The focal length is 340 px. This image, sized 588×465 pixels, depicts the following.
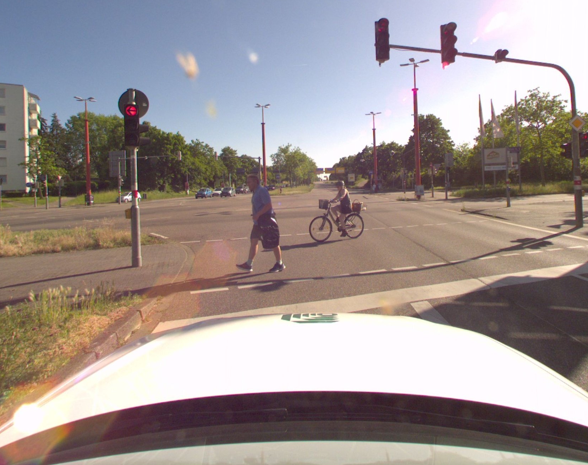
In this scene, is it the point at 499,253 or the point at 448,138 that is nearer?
the point at 499,253

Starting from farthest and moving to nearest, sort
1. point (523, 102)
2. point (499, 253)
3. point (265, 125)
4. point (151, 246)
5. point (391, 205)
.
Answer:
1. point (265, 125)
2. point (523, 102)
3. point (391, 205)
4. point (151, 246)
5. point (499, 253)

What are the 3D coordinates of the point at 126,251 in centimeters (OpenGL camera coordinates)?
(-417, -42, -890)

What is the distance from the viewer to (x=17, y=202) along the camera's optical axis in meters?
48.1

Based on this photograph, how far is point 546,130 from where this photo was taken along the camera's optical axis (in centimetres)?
3391

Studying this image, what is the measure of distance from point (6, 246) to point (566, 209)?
853 inches

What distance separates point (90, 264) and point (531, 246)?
9.81m

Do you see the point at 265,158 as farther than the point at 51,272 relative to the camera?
Yes

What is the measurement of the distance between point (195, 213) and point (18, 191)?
54.8m

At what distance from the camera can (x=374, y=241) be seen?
30.6 feet

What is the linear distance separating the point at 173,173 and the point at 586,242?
3123 inches

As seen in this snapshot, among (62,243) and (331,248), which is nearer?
(331,248)

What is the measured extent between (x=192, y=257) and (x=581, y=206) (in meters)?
20.0

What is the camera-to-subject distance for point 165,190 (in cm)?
6899

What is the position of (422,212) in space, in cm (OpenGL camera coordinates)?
(663, 107, -1754)

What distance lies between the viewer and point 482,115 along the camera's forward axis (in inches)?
1285

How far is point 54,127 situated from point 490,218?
308 feet

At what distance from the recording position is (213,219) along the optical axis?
53.5ft

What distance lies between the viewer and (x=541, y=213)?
15250 millimetres

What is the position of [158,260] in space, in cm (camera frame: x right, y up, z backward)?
(-292, -54, -775)

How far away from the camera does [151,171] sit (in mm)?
66267

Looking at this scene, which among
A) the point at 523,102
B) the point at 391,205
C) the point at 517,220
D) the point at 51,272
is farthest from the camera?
the point at 523,102

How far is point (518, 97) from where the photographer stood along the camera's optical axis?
103 feet
